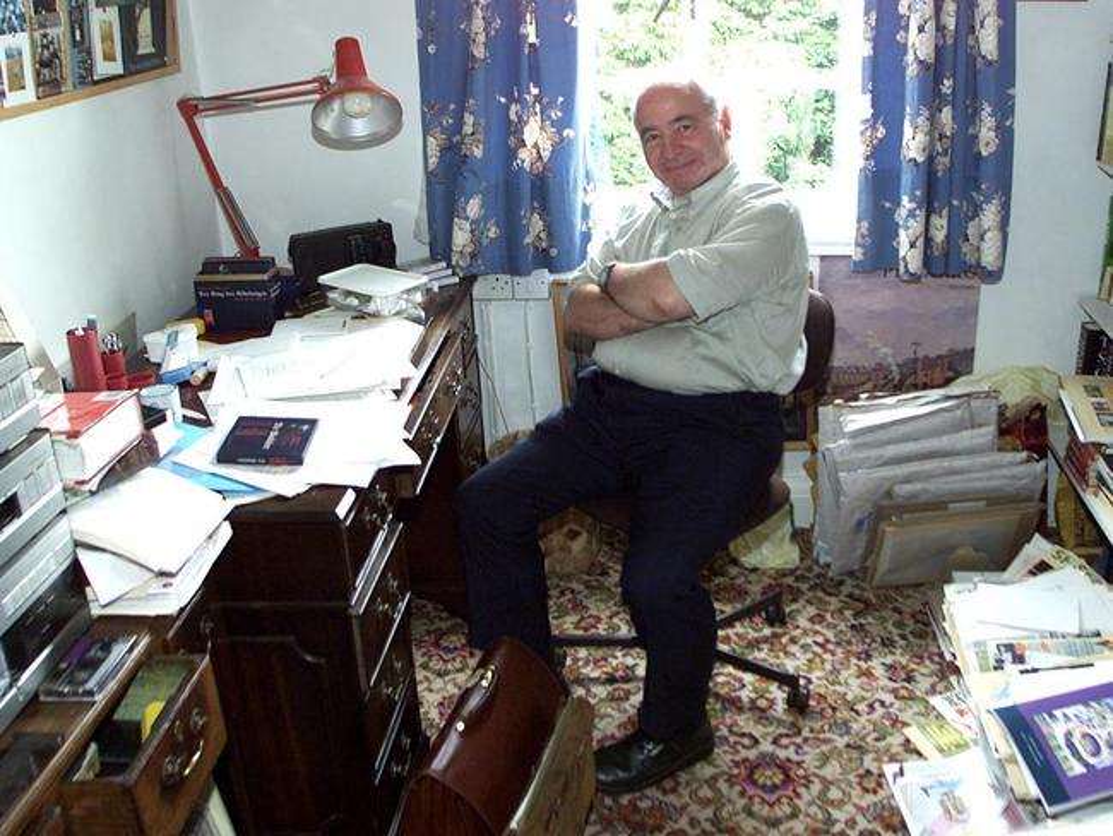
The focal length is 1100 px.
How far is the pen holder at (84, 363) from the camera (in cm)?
187.0
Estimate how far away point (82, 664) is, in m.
1.24
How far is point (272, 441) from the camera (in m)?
1.75
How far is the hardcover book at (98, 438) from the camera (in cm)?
148.4
